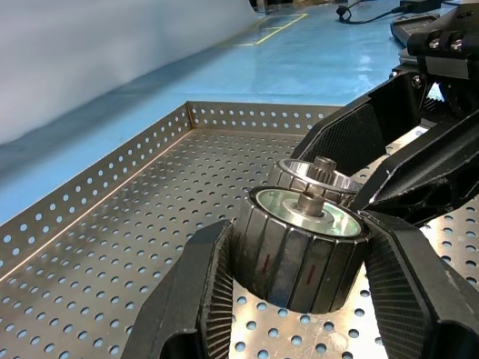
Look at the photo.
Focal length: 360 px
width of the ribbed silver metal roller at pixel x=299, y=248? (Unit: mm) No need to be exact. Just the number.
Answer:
32
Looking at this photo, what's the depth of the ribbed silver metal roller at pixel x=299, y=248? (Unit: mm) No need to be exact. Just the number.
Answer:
81
